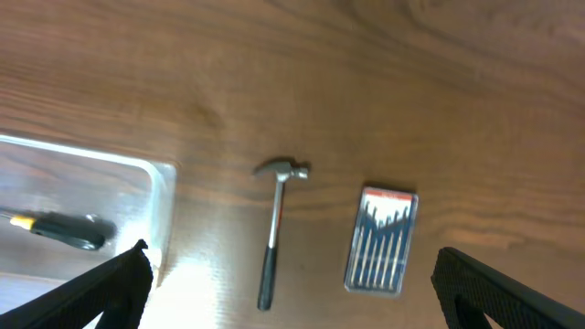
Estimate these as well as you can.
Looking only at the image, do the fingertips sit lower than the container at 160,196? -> Yes.
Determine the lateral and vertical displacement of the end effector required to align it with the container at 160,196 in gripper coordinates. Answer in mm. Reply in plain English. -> Move the gripper 155 mm to the left and 111 mm down.
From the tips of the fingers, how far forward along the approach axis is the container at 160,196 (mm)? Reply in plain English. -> 230 mm from the fingertips.
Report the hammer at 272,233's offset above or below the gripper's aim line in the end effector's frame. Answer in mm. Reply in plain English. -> The up/down move of the end effector in its own frame that lines it up with the hammer at 272,233 is 158 mm down.
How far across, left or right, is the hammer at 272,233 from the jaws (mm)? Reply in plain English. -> I'd say 22 mm to the left.
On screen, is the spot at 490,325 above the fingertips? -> No.
